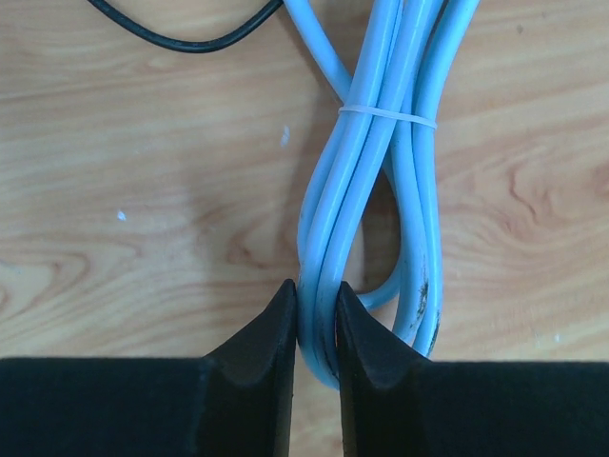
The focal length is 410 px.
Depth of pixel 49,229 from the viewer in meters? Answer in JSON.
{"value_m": 0.144}

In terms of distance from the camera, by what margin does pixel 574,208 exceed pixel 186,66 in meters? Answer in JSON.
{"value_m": 0.029}

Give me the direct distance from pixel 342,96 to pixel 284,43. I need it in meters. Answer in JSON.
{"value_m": 0.027}

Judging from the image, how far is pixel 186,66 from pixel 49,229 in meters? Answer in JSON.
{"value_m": 0.074}

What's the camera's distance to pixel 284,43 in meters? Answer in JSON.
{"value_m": 0.145}

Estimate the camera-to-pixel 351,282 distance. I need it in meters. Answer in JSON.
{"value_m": 0.163}

